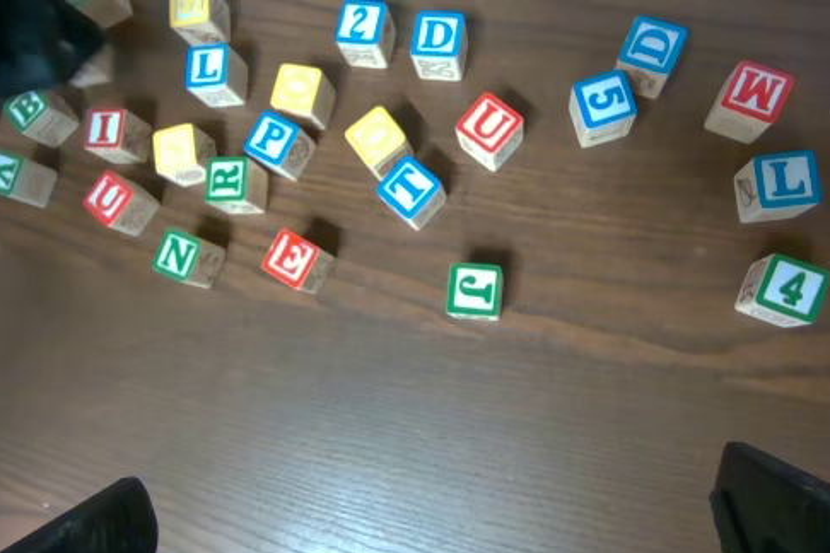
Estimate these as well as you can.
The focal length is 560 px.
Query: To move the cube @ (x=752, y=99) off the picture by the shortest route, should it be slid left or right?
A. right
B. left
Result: A
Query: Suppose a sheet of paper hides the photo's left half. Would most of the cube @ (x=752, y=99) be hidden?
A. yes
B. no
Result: B
